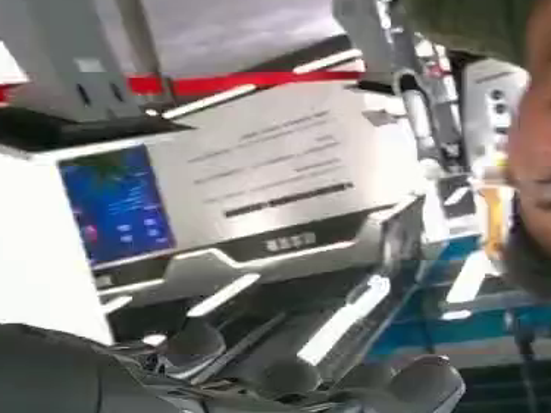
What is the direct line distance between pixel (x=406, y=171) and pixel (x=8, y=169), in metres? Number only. 3.97
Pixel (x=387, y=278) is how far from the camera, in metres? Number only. 4.77
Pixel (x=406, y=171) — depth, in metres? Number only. 6.30
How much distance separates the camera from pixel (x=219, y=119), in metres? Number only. 6.48
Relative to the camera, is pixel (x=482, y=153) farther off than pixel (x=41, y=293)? No.
